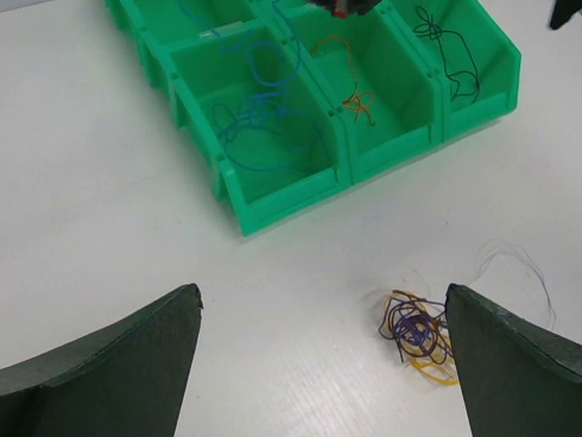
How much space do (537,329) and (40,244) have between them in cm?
43.0

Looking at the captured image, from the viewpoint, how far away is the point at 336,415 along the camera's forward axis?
1.284 feet

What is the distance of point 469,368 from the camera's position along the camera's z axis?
121 millimetres

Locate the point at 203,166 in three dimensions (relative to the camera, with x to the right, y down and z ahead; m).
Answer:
(-0.087, -0.052, 0.482)

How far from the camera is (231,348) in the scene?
40.6 cm

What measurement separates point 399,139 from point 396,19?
131 mm

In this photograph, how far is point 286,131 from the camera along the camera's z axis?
19.89 inches

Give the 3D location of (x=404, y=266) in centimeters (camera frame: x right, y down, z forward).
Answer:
(11.4, 4.8, 46.1)

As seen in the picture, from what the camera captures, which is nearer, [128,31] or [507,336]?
[507,336]

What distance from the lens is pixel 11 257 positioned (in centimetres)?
42.0

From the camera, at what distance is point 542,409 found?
0.079 meters

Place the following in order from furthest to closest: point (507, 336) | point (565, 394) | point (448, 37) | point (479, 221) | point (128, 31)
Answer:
point (448, 37) → point (128, 31) → point (479, 221) → point (507, 336) → point (565, 394)

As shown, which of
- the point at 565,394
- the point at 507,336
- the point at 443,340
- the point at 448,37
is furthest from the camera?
the point at 448,37

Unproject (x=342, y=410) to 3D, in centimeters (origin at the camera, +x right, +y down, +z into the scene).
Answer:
(4.5, 16.6, 39.3)

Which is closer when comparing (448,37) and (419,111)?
(419,111)

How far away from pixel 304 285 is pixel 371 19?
29.6 cm

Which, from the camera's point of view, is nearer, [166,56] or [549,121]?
[166,56]

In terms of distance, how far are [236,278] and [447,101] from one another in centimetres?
28.1

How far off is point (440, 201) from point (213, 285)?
25.7cm

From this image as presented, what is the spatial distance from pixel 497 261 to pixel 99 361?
46.5 centimetres

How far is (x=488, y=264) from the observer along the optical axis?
0.474 metres

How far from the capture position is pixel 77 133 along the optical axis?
0.481 m

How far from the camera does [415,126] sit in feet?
1.681
